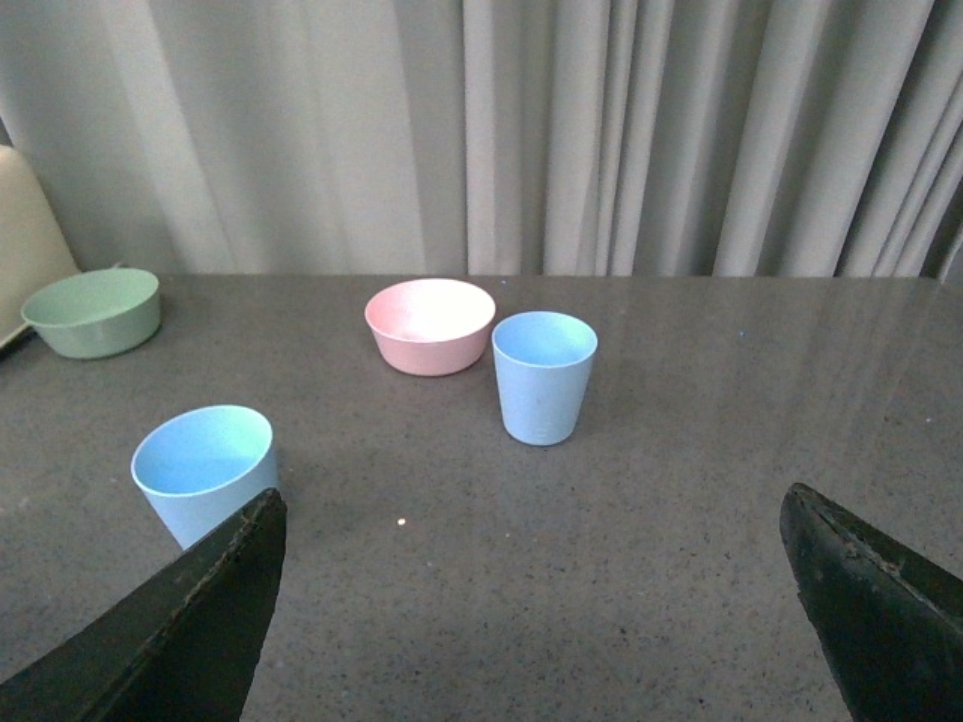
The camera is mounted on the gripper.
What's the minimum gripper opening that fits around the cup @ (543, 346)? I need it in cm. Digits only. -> 6.6
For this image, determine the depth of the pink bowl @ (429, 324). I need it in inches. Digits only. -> 24.4
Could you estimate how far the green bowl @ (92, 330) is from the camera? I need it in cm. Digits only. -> 57.0
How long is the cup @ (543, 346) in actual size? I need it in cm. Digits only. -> 10.5
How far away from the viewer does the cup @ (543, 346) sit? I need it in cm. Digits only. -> 48.7
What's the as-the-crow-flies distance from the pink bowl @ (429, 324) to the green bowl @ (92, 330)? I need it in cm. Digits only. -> 32.4
